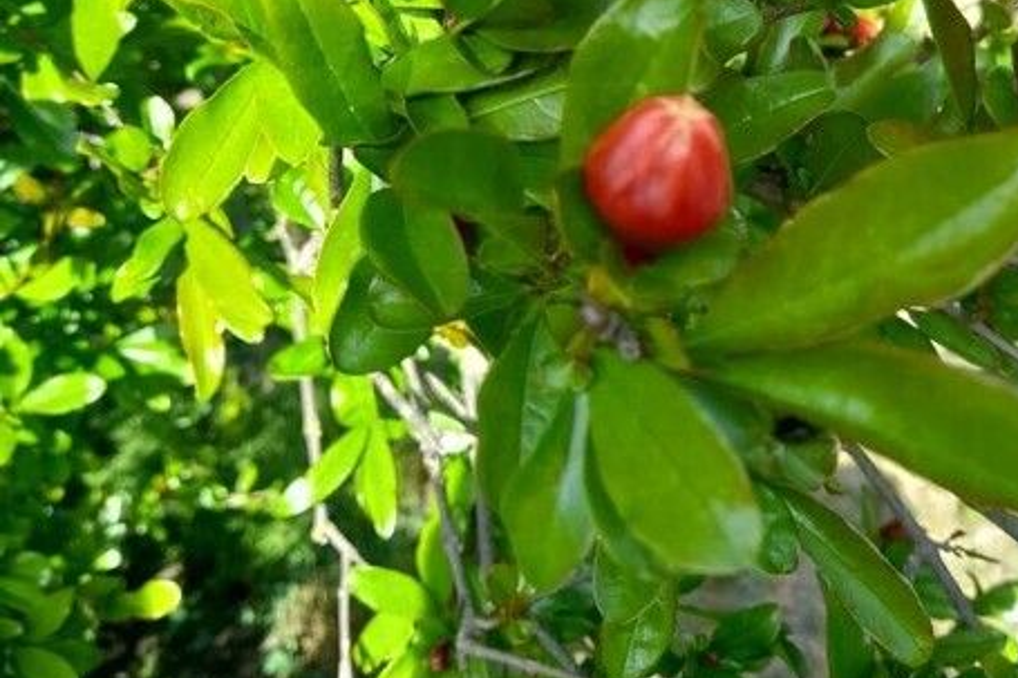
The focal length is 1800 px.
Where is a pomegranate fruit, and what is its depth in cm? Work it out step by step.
Location: (661, 173)
Edges: (627, 251), (692, 99)
Size in the image = √((692 - 627)² + (251 - 99)²) = 165 px
True size ≈ 1.8 cm
Depth = focal length · true size / size in the image = 1800 · 1.8 / 165 = 19.6 cm
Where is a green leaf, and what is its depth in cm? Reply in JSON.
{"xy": [963, 412], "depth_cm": 17.9}
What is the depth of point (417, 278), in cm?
22.5
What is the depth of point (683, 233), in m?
0.195
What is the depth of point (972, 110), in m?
0.300
